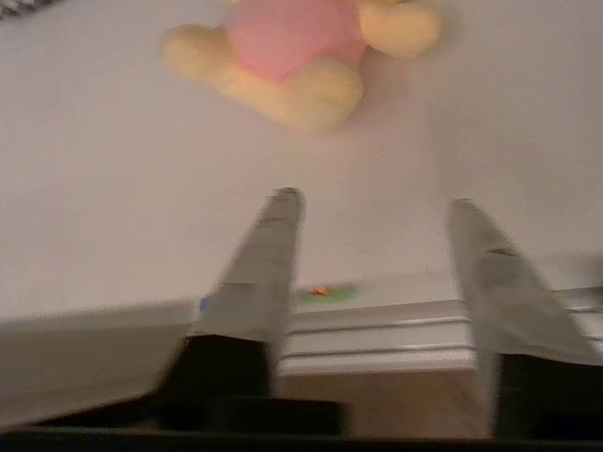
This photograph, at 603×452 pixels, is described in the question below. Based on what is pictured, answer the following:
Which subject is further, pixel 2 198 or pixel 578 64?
pixel 2 198

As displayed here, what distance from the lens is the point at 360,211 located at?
24.0 centimetres

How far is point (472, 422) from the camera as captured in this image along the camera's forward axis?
2.090 ft

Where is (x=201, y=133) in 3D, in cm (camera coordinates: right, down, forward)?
(-7.3, -6.8, 30.6)

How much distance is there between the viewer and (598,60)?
0.203m

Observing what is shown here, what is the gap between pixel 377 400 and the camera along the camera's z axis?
0.707 metres

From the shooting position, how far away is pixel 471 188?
216 millimetres

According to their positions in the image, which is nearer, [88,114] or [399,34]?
[399,34]

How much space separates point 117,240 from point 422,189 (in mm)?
226

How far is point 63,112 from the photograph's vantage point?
14.94 inches

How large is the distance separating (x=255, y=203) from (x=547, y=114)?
18.1cm

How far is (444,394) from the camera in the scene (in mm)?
663

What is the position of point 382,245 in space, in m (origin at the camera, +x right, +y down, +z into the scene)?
(0.047, 0.011, 0.230)

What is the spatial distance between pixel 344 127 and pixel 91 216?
0.213 metres

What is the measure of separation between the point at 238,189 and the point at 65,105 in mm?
213

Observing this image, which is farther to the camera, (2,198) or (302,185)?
(2,198)

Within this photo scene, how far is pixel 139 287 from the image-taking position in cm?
29.6

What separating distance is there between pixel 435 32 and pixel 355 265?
134 mm

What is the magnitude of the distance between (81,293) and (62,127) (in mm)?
156

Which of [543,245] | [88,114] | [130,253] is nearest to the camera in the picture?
[543,245]

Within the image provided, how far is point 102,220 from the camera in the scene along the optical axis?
1.073 ft

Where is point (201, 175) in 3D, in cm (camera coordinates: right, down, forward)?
(-7.0, -3.6, 29.7)

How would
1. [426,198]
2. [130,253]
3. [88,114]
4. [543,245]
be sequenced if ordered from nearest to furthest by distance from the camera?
[543,245]
[426,198]
[130,253]
[88,114]
